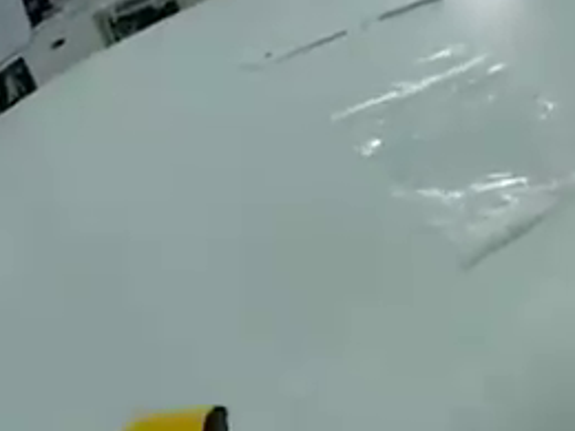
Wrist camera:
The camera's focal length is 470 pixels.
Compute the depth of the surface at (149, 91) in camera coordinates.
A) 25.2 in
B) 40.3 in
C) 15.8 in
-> A)
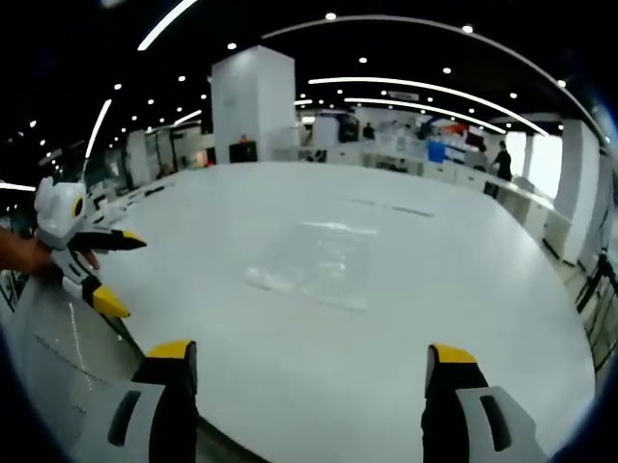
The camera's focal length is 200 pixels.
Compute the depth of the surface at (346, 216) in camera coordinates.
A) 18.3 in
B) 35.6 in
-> A)
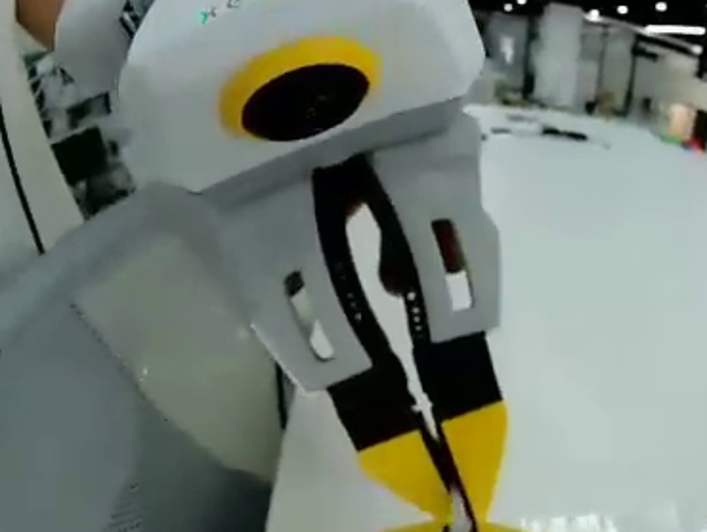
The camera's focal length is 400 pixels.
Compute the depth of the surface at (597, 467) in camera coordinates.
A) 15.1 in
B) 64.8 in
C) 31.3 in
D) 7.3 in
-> D)
